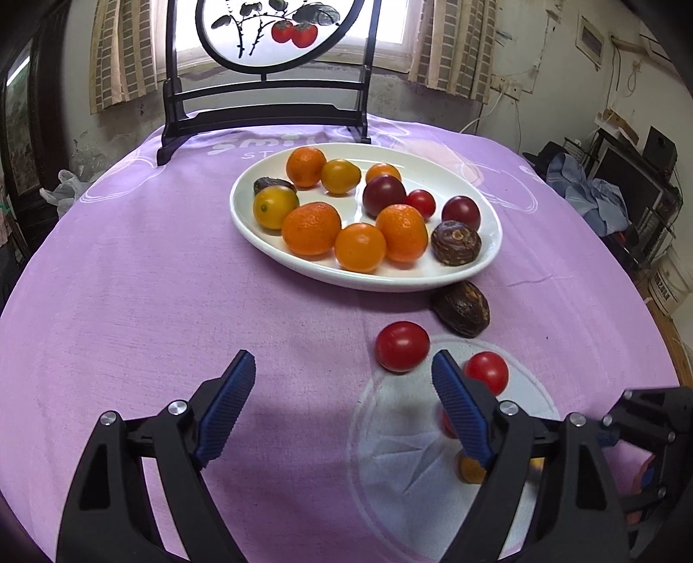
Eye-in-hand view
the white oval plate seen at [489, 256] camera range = 17.4 cm
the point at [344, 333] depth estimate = 16.7 cm
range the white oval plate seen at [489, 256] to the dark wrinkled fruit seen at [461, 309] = 4.9 cm
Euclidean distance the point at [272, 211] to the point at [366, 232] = 7.4 cm
